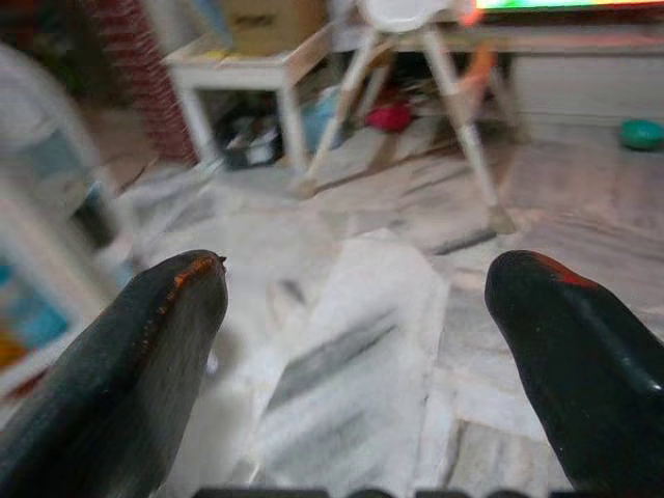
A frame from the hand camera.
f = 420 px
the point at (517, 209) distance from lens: 48 inches.
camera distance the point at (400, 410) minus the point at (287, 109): -20 inches.
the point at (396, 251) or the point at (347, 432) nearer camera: The point at (347, 432).
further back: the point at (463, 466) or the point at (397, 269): The point at (397, 269).
